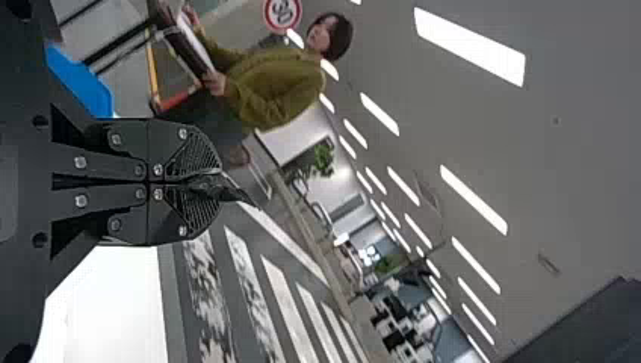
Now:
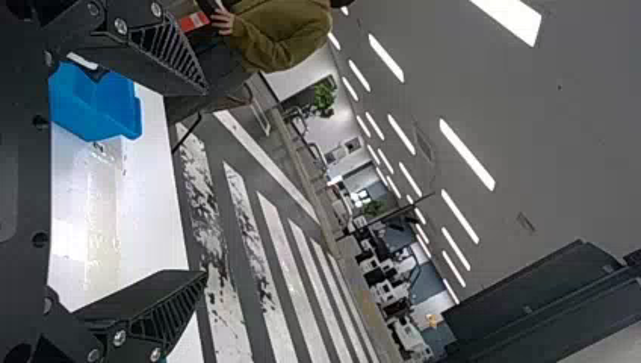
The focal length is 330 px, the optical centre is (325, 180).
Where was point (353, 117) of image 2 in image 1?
[352, 173]
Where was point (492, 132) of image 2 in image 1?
[495, 173]
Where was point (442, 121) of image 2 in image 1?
[442, 167]
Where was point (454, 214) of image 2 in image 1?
[468, 262]
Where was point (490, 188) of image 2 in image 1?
[503, 232]
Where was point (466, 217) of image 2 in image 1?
[482, 265]
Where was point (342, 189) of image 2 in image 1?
[349, 248]
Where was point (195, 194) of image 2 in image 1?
[195, 263]
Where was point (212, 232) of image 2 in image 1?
[213, 303]
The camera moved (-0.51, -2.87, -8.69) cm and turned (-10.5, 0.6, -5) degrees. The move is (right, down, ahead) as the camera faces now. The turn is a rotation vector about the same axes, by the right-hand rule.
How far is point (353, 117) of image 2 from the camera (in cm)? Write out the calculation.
In image 1: (352, 173)
Lens distortion: small
With the camera's turn undone = (352, 173) rotated by (10.5, -0.6, 5) degrees = (352, 114)
Parallax in y = 114 − 117 = -3 px, too small to triangulate
Depth ≈ 825.9 cm
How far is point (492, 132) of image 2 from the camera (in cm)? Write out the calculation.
In image 1: (495, 173)
Lens distortion: small
With the camera's turn undone = (495, 173) rotated by (10.5, -0.6, 5) degrees = (496, 127)
Parallax in y = 127 − 132 = -5 px, too small to triangulate
Depth ≈ 365.7 cm
